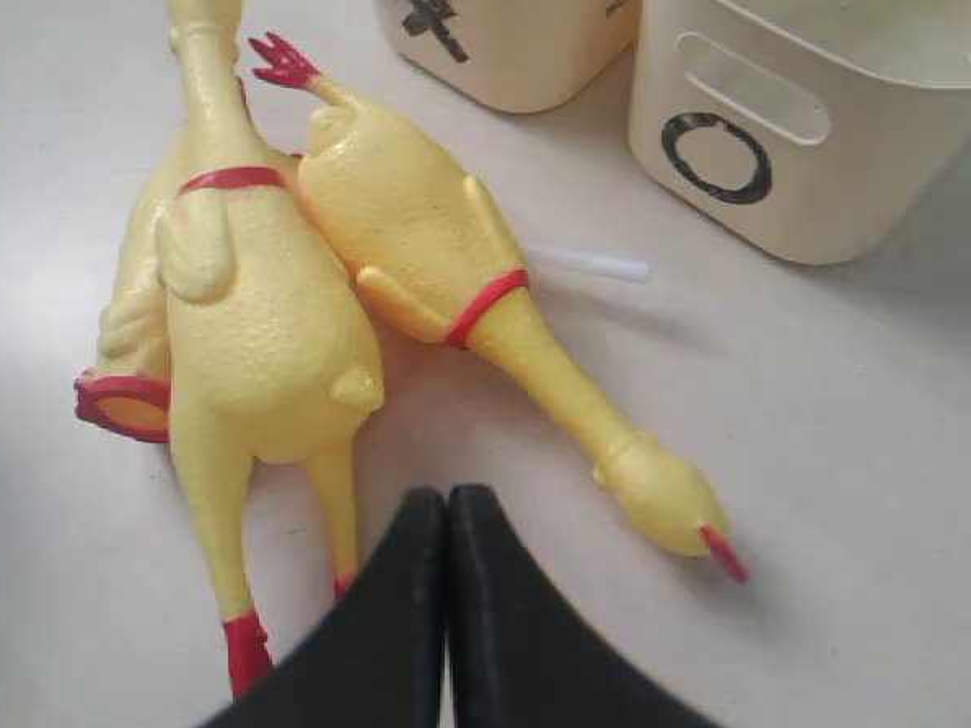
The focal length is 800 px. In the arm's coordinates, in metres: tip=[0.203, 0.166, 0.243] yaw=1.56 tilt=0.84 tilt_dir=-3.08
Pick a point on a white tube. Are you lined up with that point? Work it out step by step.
White tube: at (571, 259)
Where the gripper would land if lowered straight down: (479, 679)
Offset right in the picture ≈ 0.054 m
Offset up in the picture ≈ 0.215 m
Picture right, in the arm's axes = (cos(yaw), sin(yaw)) = (cos(1.56), sin(1.56)) = (0.011, 1.000)
Picture up, in the arm's axes = (-sin(yaw), cos(yaw)) = (-1.000, 0.011)
Move = offset right × picture right + offset up × picture up = 0.054 × (0.011, 1.000) + 0.215 × (-1.000, 0.011) = (-0.214, 0.056) m
Goal = tip + move = (0.203, 0.166) + (-0.214, 0.056) = (-0.011, 0.222) m
Distance to move = √((-0.214)² + 0.056²) = 0.221 m
Lined up (within 0.02 m)? 0.221 ≥ 0.02, so no
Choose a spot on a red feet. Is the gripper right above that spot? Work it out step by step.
Red feet: at (292, 70)
Where the gripper would land if lowered straight down: (479, 679)
Offset right in the picture ≈ -0.101 m
Offset up in the picture ≈ 0.313 m
Picture right, in the arm's axes = (cos(yaw), sin(yaw)) = (cos(1.56), sin(1.56)) = (0.011, 1.000)
Picture up, in the arm's axes = (-sin(yaw), cos(yaw)) = (-1.000, 0.011)
Move = offset right × picture right + offset up × picture up = -0.101 × (0.011, 1.000) + 0.313 × (-1.000, 0.011) = (-0.314, -0.098) m
Goal = tip + move = (0.203, 0.166) + (-0.314, -0.098) = (-0.111, 0.068) m
Distance to move = √((-0.314)² + (-0.098)²) = 0.329 m
Lined up (within 0.02 m)? 0.329 ≥ 0.02, so no
